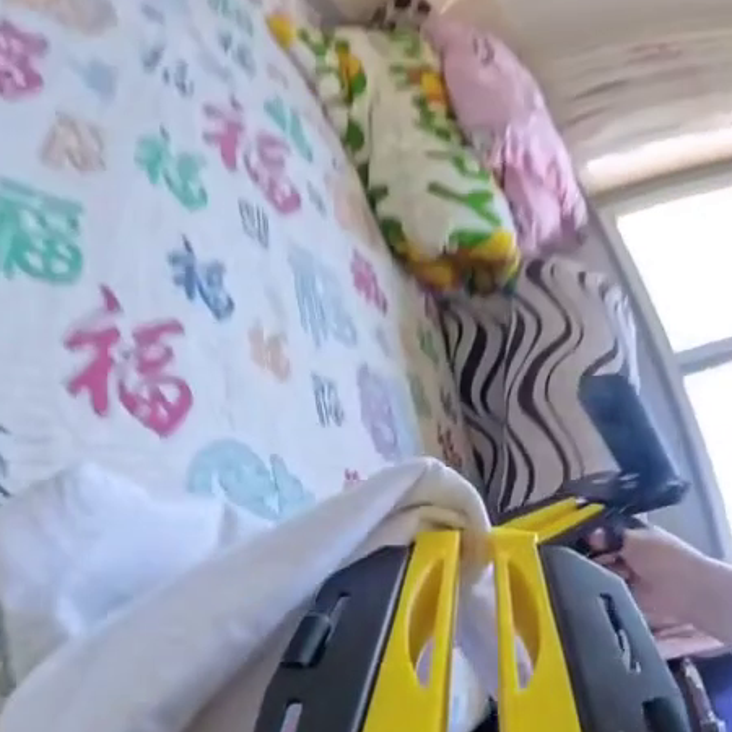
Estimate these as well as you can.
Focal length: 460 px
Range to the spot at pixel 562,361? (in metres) About 0.901 m.
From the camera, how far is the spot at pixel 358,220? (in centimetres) About 99.9 cm.
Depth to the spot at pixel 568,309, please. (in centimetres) About 98.8 cm.
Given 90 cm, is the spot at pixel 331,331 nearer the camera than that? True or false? True.
